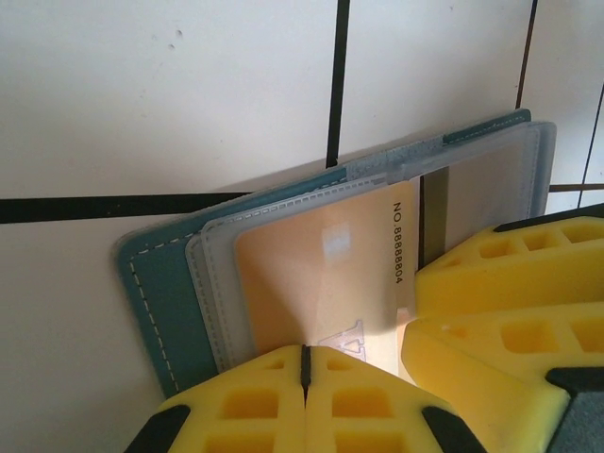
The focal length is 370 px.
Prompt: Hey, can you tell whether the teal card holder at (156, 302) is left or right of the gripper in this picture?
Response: left

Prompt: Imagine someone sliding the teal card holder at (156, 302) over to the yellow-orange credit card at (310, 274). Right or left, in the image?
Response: right

